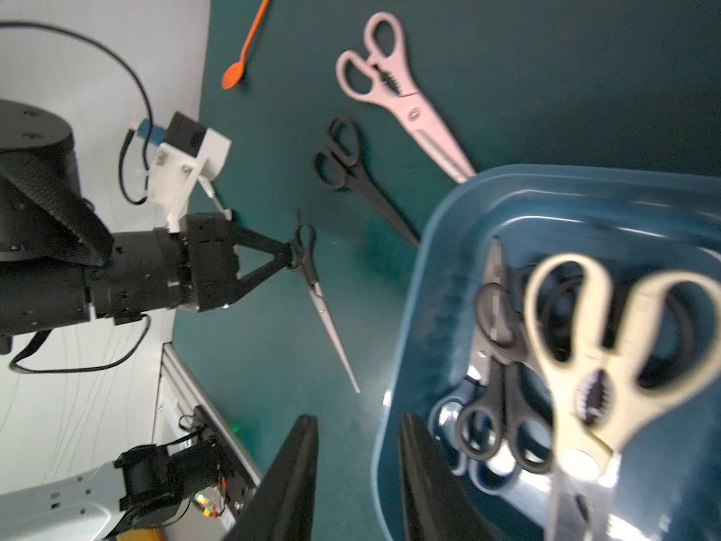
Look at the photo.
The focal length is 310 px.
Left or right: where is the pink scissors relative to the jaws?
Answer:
right
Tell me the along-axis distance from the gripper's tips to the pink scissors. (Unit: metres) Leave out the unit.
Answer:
0.242
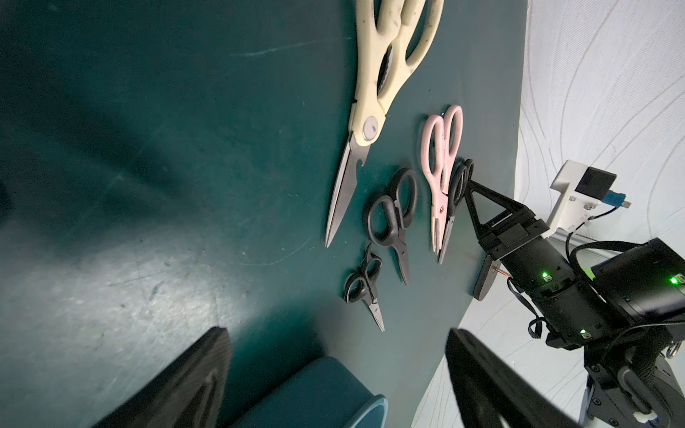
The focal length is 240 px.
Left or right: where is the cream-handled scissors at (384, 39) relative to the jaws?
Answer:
right
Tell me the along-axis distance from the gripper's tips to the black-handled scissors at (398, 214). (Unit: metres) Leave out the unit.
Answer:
0.141
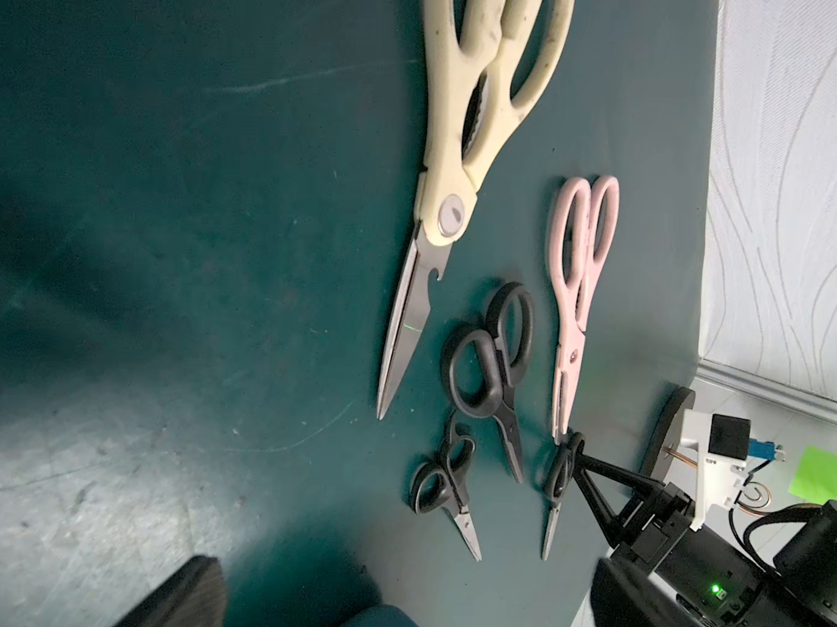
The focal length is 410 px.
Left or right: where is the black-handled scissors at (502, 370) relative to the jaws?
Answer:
right
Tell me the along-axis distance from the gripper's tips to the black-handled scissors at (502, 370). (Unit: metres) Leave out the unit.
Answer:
0.143
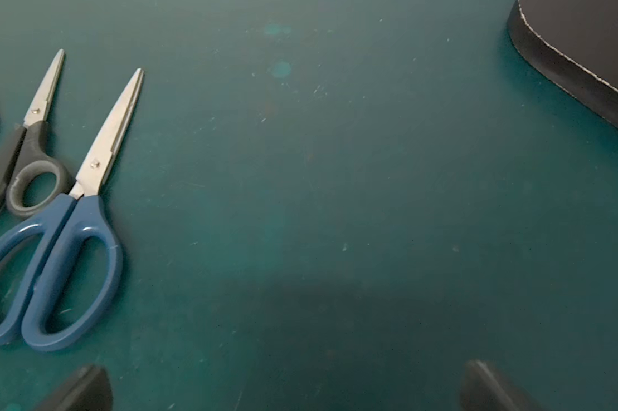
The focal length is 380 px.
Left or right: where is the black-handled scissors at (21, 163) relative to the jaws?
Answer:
left
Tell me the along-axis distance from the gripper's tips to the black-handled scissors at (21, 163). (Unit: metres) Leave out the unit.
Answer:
0.136
